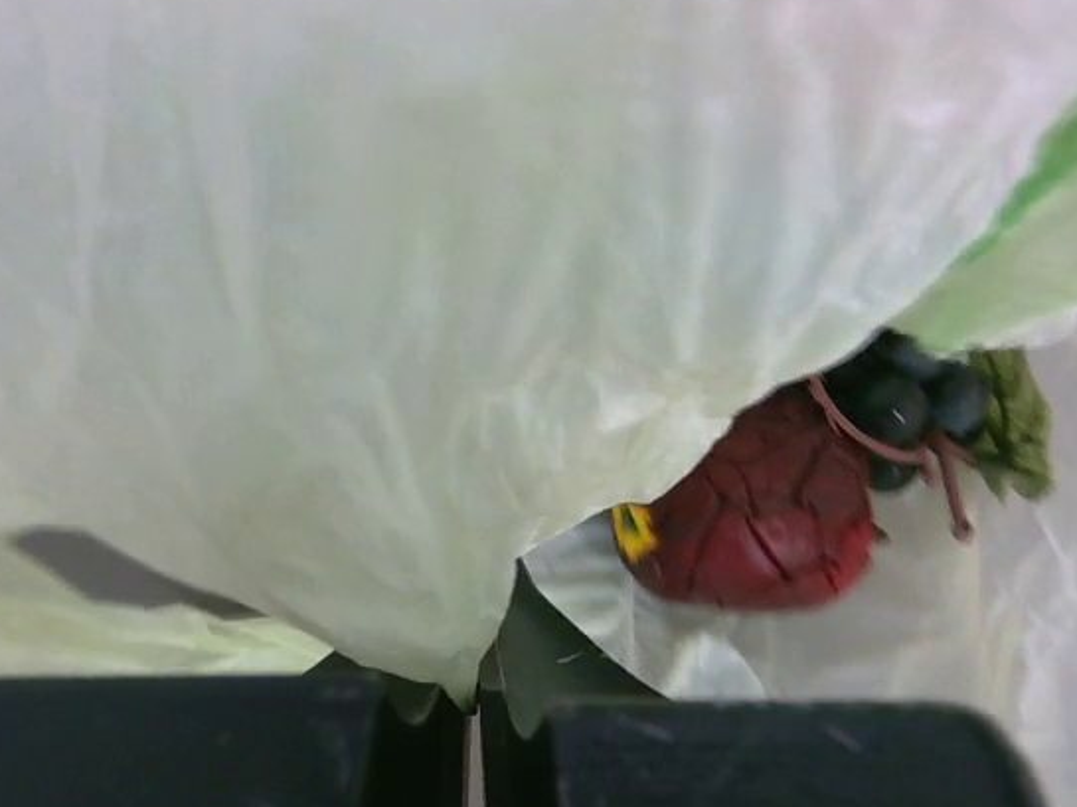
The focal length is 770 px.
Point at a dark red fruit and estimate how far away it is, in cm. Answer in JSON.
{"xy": [765, 529], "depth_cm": 18.9}
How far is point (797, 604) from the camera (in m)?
0.198
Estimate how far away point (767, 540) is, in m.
0.189
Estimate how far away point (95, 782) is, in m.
0.032
